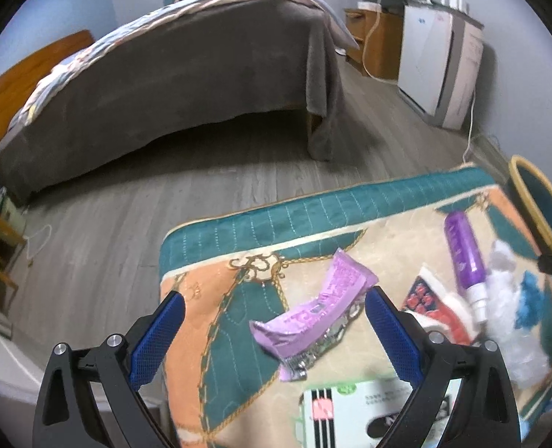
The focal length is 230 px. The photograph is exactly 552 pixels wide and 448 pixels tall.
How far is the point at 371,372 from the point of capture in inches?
5.81

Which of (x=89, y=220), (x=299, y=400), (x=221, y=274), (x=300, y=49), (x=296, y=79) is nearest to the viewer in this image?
(x=299, y=400)

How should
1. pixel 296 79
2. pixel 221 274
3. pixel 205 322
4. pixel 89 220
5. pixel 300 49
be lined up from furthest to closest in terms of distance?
pixel 89 220 → pixel 296 79 → pixel 300 49 → pixel 221 274 → pixel 205 322

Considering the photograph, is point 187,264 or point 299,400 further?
point 187,264

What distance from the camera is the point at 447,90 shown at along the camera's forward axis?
631 mm

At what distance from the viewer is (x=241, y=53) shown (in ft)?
1.483

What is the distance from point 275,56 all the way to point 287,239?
1.628 ft

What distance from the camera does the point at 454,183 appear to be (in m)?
0.241

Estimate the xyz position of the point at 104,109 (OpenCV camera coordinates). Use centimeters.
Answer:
(-57.1, -38.5, 52.1)

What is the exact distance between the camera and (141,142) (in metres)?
0.642

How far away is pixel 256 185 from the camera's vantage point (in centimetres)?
61.4

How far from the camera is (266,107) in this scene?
567 millimetres

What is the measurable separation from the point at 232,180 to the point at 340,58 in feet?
5.612

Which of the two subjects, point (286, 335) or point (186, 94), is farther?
point (186, 94)

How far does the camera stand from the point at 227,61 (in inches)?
18.38

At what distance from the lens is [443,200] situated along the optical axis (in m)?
0.231

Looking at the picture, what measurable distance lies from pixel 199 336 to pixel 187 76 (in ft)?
2.038

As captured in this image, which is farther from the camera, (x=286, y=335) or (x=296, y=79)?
(x=296, y=79)

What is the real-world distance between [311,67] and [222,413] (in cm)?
63.4

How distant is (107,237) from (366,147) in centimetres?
87.9

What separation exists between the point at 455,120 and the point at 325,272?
1.105 meters

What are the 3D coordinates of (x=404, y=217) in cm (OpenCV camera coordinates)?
(14.4, -0.8, 22.5)

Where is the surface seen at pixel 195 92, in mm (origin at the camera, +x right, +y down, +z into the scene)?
(-225, -370, 528)
